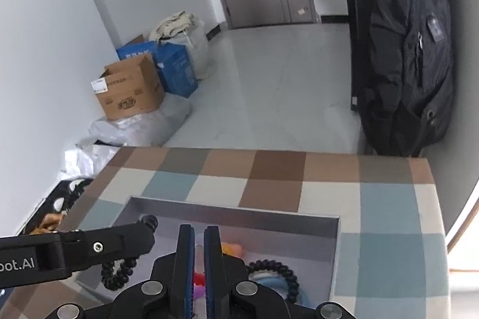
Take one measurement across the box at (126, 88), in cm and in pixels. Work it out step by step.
True size ≈ 29.3 cm
Edge pixels: (97, 98), (159, 78)
Apparent size = √((159 − 97)² + (98 − 78)²) = 65 px
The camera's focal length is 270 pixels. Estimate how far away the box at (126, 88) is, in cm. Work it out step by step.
Depth = focal length × true size ÷ apparent size = 270 × 29.3 ÷ 65 = 121.7 cm
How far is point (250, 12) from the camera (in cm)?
219.0
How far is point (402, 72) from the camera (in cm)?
30.4
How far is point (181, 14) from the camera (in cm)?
133.4
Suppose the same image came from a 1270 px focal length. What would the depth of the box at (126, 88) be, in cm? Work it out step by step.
Depth = focal length × true size ÷ apparent size = 1270 × 29.3 ÷ 65 = 572.5 cm
